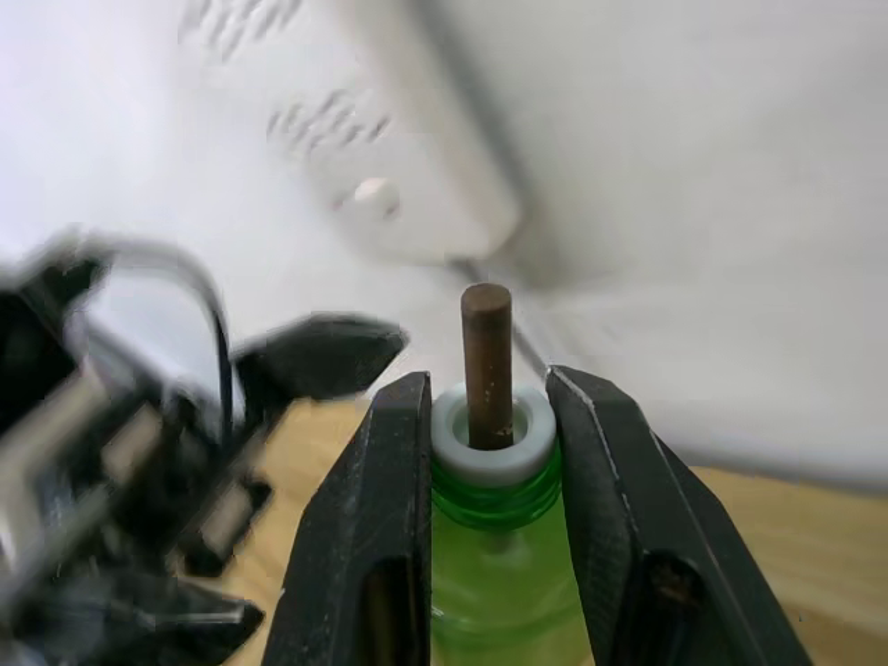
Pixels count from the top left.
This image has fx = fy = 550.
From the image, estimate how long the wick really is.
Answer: Approx. 1.0 in.
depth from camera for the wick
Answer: Approx. 3.2 in.
